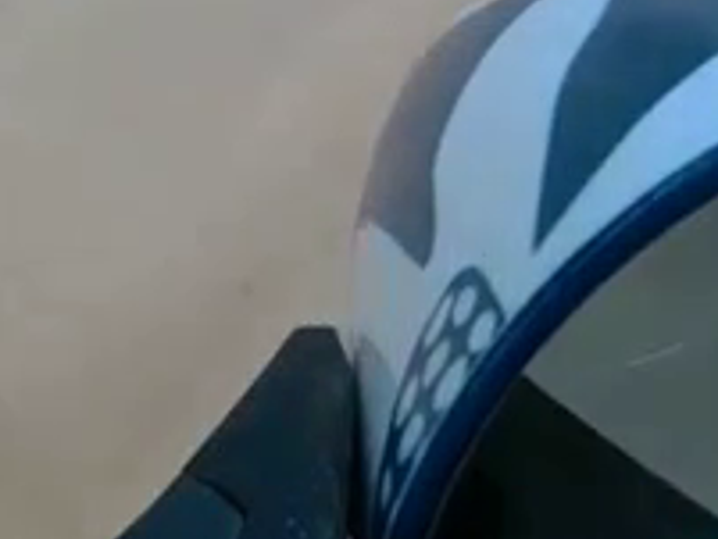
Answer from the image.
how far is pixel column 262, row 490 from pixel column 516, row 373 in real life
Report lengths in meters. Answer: Around 0.018 meters.
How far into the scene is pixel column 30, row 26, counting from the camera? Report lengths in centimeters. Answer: Around 30.8 centimeters.
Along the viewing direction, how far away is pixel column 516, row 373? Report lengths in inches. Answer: Around 3.0 inches.
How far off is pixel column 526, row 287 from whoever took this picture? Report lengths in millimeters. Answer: Around 76 millimeters.
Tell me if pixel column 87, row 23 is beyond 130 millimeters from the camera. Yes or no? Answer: Yes.
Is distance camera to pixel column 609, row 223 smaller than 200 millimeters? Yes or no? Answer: Yes.
